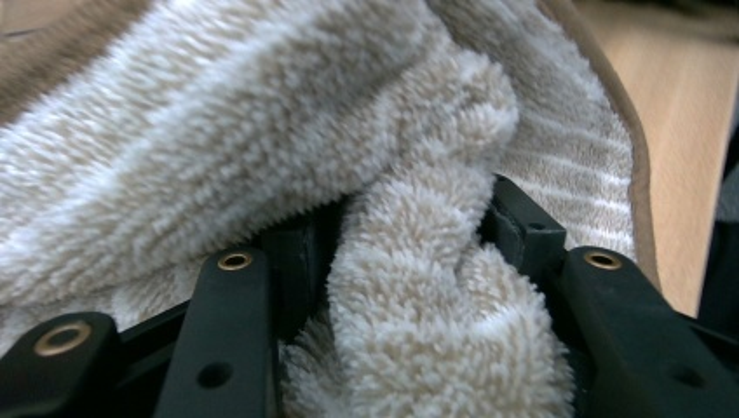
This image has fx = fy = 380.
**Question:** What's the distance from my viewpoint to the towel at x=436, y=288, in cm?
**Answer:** ~6.6 centimetres

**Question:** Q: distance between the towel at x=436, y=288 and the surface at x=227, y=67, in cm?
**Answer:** ~5.4 centimetres

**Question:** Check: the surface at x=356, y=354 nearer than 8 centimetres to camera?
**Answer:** yes

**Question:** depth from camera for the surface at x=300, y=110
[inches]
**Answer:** ~2.8 inches

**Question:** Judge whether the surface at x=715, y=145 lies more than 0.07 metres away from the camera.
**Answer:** yes

